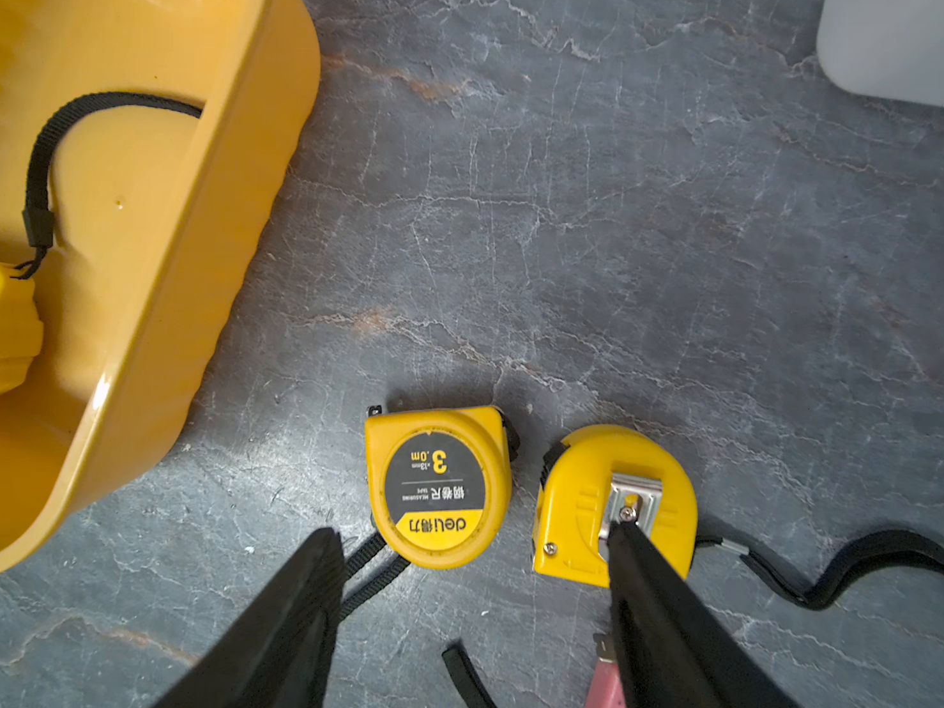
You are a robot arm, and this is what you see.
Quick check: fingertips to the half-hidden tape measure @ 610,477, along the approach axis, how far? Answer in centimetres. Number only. 5.6
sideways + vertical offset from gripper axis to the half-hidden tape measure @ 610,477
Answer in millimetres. 51 to the right, then 33 down
